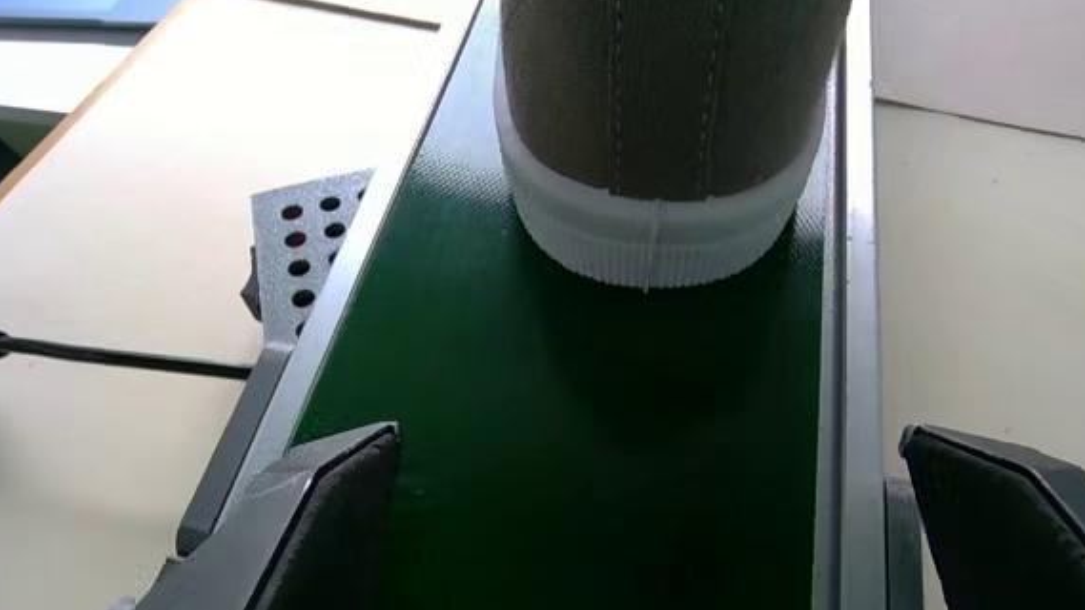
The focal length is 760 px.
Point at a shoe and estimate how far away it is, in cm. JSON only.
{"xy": [662, 79], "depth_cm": 9.9}
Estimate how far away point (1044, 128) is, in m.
0.23
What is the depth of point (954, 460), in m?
0.09
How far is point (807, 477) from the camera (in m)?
0.11
